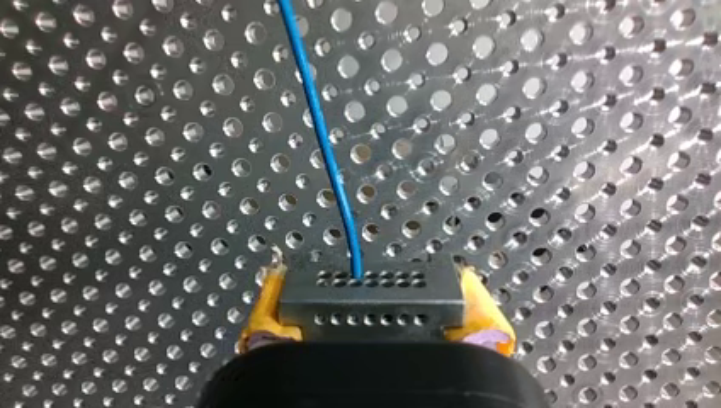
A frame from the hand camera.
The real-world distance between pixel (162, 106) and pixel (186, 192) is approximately 4.4 centimeters.
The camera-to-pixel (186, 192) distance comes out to 26.1 centimeters.
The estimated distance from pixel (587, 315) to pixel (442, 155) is 10.8 centimeters.
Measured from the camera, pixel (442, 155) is 23.9 centimeters away.
